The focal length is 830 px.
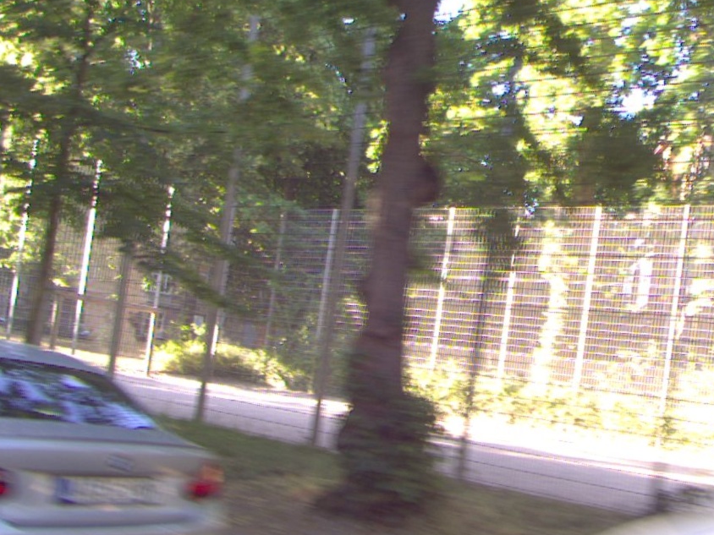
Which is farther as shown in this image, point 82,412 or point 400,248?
point 400,248

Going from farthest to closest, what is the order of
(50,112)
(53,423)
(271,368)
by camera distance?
(271,368) > (50,112) > (53,423)

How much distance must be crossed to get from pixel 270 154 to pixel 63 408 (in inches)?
353

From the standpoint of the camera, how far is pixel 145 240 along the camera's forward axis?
11.4 meters

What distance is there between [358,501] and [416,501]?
0.54 metres

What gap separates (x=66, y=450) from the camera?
4.03 m

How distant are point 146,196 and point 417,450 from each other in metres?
7.16

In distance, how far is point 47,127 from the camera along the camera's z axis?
1215cm

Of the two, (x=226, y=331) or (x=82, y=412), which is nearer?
(x=82, y=412)

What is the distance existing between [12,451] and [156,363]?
26.6 m

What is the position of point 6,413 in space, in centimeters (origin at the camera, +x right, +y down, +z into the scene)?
(-167, 71, 438)

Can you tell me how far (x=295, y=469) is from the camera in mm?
9251

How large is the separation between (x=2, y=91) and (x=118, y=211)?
6.64 ft

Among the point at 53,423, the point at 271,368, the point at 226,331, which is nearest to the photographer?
the point at 53,423

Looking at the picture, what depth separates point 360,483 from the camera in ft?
23.7

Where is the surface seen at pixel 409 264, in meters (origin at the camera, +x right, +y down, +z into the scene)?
(0.48, -0.03, 7.53)

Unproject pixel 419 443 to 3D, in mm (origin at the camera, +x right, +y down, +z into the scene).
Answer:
(571, 1562, 7624)

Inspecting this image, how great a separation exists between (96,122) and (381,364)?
19.1 ft

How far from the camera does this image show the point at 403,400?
7501mm

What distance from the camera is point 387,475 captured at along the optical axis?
6.94 metres

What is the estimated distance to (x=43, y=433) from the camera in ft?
13.7

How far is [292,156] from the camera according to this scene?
12.5 m

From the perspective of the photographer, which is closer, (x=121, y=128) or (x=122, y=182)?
(x=121, y=128)
